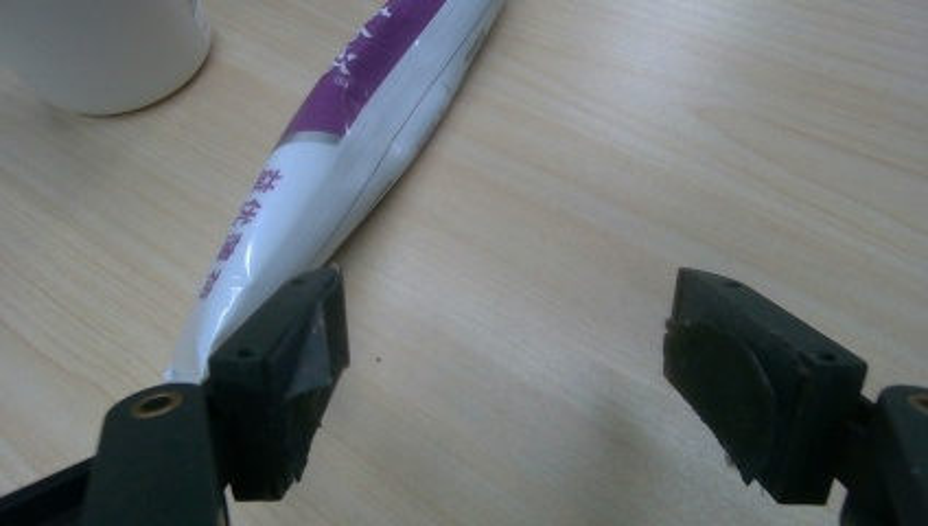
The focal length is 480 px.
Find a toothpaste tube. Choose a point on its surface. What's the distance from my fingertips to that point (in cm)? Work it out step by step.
Where the fingertips would meet: at (500, 290), depth ≈ 11.2 cm
Toothpaste tube: at (368, 115), depth ≈ 14.5 cm
Forward = object depth − fingertip depth = 14.5 − 11.2 = 3.3 cm
Right of the fingertips ≈ -3.8 cm
Down from the fingertips ≈ -5.1 cm
Straight-line distance = √(forward² + right² + down²) = √(3.3² + (-3.8)² + (-5.1)²) = 7.2 cm
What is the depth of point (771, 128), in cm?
16.6
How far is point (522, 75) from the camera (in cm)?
18.3
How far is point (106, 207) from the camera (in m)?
0.162
